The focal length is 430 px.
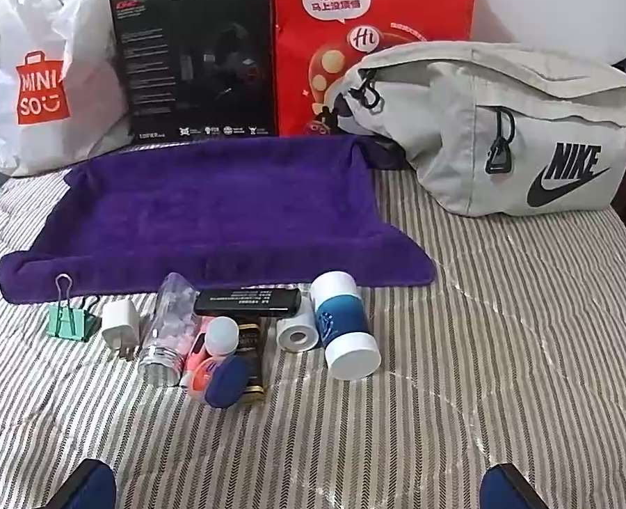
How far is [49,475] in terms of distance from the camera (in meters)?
0.218

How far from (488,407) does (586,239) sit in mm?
285

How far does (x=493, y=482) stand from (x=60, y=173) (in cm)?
65.5

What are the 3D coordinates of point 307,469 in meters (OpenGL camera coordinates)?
(-0.003, -0.127, -0.232)

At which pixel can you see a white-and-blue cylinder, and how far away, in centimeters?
(344,327), 28.0 centimeters

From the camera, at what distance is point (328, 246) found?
1.116 ft

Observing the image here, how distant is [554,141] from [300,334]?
1.080 ft

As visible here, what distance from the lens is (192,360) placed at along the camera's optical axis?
0.278 m

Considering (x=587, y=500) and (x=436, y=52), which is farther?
(x=436, y=52)

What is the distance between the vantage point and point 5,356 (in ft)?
0.977

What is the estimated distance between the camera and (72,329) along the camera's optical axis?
0.308 meters

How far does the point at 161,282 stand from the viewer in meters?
0.345

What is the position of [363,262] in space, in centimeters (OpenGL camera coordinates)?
(4.1, -0.6, -34.4)

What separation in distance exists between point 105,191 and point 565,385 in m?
0.516

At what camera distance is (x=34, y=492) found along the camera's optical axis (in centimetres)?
20.8

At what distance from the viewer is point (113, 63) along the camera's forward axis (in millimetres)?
501

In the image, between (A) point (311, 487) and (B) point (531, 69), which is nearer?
(A) point (311, 487)

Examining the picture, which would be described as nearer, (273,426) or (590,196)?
(273,426)
